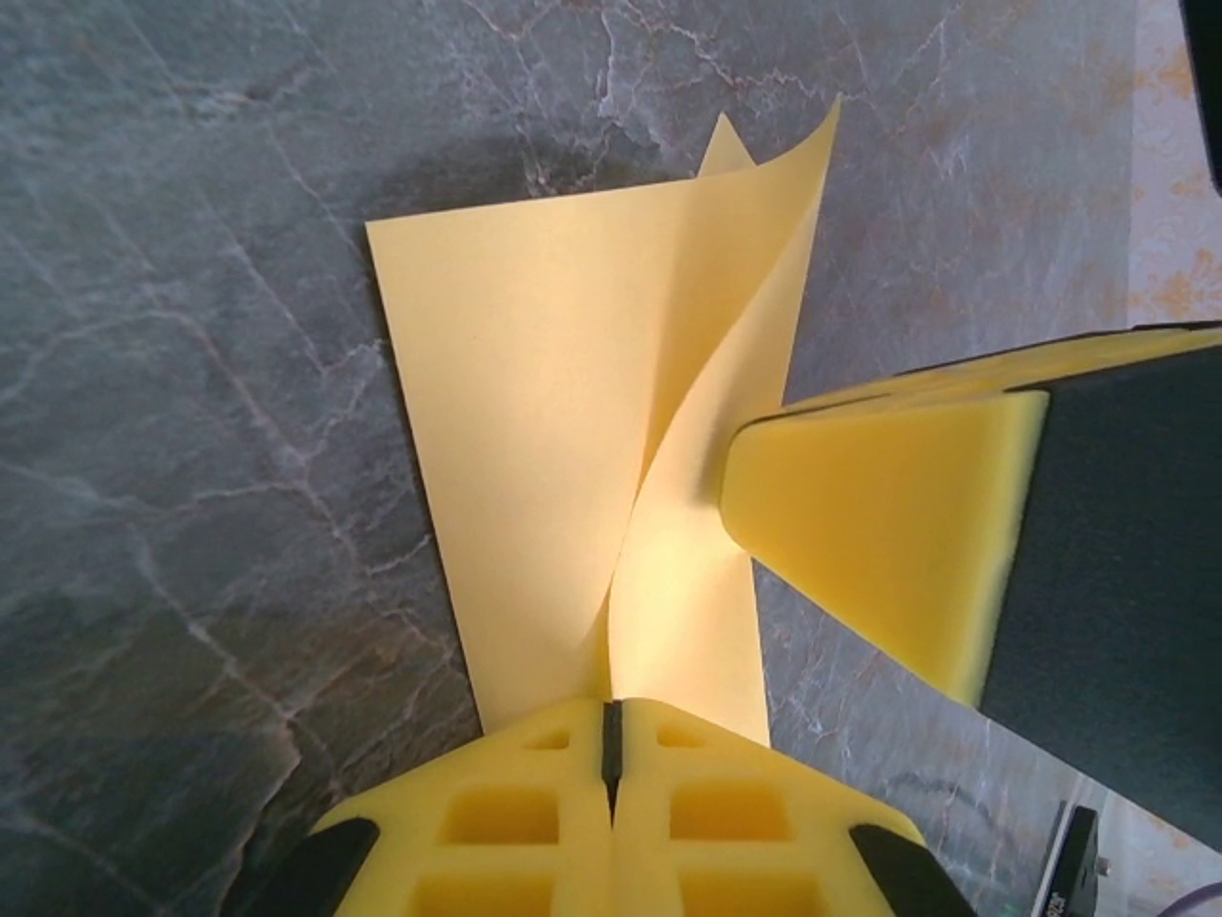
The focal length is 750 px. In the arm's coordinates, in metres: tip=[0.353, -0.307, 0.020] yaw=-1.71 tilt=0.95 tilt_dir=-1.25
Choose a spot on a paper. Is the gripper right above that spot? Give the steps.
Paper: pixel (545, 402)
Where the gripper would land: (571, 724)
Offset right in the picture ≈ -0.007 m
Offset up in the picture ≈ 0.042 m
Picture right, in the arm's axes = (cos(yaw), sin(yaw)) = (cos(-1.71), sin(-1.71)) = (-0.139, -0.990)
Picture up, in the arm's axes = (-sin(yaw), cos(yaw)) = (0.990, -0.139)
Move = offset right × picture right + offset up × picture up = -0.007 × (-0.139, -0.990) + 0.042 × (0.990, -0.139) = (0.043, 0.001) m
Target = tip + move = (0.353, -0.307) + (0.043, 0.001) = (0.396, -0.306) m
Length of the move = √(0.043² + 0.001²) = 0.043 m
Lined up (within 0.02 m)? 0.043 ≥ 0.02, so no
